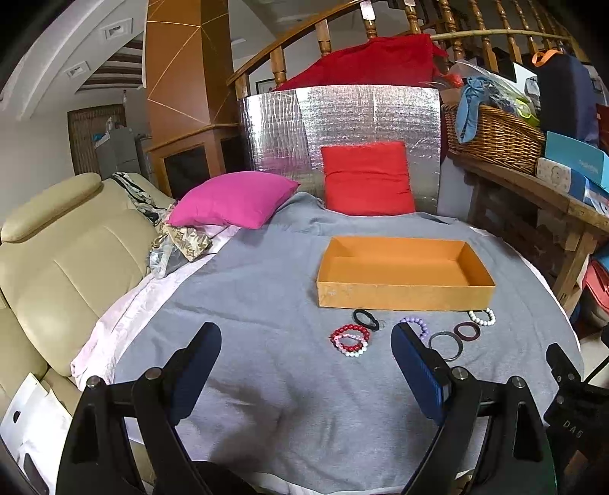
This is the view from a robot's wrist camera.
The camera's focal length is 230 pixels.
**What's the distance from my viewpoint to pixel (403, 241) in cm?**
54

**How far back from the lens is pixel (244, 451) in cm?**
22

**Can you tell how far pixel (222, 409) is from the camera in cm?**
28

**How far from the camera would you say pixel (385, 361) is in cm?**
33

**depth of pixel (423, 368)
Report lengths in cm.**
7

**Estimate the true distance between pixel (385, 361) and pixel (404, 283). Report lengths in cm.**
21

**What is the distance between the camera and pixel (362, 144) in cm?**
101

